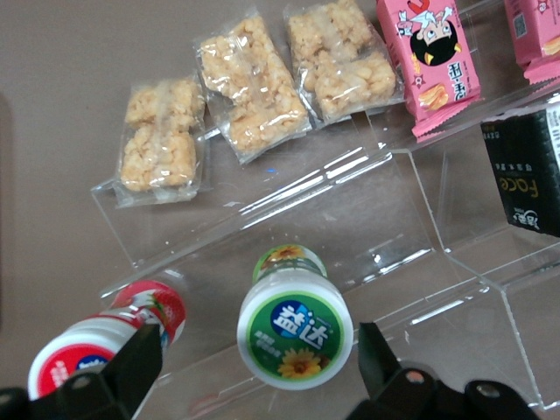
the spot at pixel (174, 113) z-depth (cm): 28
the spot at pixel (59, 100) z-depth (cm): 31
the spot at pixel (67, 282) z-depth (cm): 33
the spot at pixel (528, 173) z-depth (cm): 19
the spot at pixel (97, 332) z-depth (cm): 16
